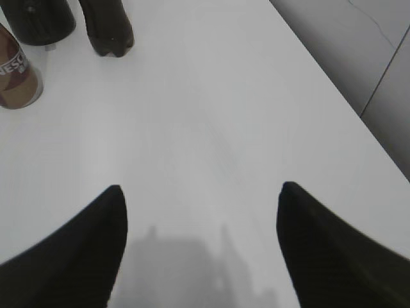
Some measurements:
Query: gap between jaw tips and the coffee bottle seen at column 16, row 71, in centimeters? Reply in plain English.
Result: Roughly 29.9cm.
